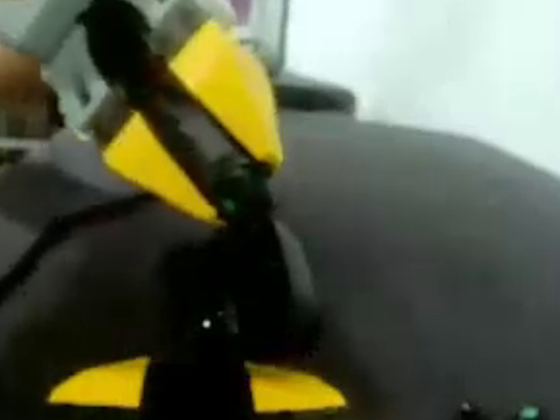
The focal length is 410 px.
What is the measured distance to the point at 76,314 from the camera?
14.4cm

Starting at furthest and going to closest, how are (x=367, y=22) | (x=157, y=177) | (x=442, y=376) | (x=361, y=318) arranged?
(x=367, y=22) > (x=361, y=318) > (x=442, y=376) > (x=157, y=177)

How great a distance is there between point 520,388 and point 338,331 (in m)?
0.084

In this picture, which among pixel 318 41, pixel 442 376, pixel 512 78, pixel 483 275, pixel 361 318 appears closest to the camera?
pixel 442 376

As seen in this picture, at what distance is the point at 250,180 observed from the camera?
0.109 meters

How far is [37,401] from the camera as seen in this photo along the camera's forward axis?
0.327ft

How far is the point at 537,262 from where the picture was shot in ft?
0.818

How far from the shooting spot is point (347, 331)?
16.4cm

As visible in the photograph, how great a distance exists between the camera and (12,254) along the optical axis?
172mm

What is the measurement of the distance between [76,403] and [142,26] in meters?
0.139

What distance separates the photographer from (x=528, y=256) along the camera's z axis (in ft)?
0.843

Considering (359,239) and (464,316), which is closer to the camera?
(464,316)

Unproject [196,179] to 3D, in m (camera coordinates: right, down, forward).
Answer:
(-0.024, -0.009, 0.118)

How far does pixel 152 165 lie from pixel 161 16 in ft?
0.190

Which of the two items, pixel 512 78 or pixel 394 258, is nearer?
pixel 394 258

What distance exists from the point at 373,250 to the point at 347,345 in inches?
3.63

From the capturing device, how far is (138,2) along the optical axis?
14.5cm

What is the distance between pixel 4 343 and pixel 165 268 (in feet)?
0.283

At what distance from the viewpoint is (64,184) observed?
26.7 cm

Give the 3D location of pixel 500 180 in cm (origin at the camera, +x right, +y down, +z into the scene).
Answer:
(27.7, -3.0, 45.8)

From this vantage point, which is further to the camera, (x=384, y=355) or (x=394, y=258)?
(x=394, y=258)

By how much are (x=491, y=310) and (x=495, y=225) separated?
5.68 inches

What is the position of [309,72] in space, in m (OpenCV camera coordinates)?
(0.150, -0.631, 1.836)
